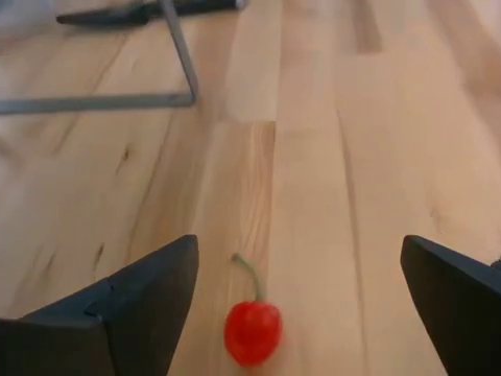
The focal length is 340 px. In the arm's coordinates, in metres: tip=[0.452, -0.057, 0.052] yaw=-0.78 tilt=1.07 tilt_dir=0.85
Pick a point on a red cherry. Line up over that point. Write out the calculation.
Red cherry: at (252, 333)
Spot straight below the gripper: (312, 318)
Offset right in the image ≈ -0.025 m
Offset up in the image ≈ -0.010 m
Image right, in the arm's axes = (cos(yaw), sin(yaw)) = (cos(-0.78), sin(-0.78)) = (0.711, -0.703)
Image up, in the arm's axes = (-sin(yaw), cos(yaw)) = (0.703, 0.711)
Move = offset right × image right + offset up × image up = -0.025 × (0.711, -0.703) + (-0.010) × (0.703, 0.711) = (-0.025, 0.010) m
Target = tip + move = (0.452, -0.057) + (-0.025, 0.010) = (0.427, -0.047) m
Distance to move = √((-0.025)² + 0.010²) = 0.027 m
Lined up before moving (within 0.02 m)? 0.027 ≥ 0.02, so no
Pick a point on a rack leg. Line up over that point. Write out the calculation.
Rack leg: at (183, 53)
Spot straight below the gripper: (312, 318)
Offset right in the image ≈ -0.085 m
Offset up in the image ≈ 0.194 m
Image right, in the arm's axes = (cos(yaw), sin(yaw)) = (cos(-0.78), sin(-0.78)) = (0.711, -0.703)
Image up, in the arm's axes = (-sin(yaw), cos(yaw)) = (0.703, 0.711)
Move = offset right × image right + offset up × image up = -0.085 × (0.711, -0.703) + 0.194 × (0.703, 0.711) = (0.076, 0.198) m
Target = tip + move = (0.452, -0.057) + (0.076, 0.198) = (0.528, 0.141) m
Distance to move = √(0.076² + 0.198²) = 0.212 m
Lined up before moving (within 0.02 m)? 0.212 ≥ 0.02, so no
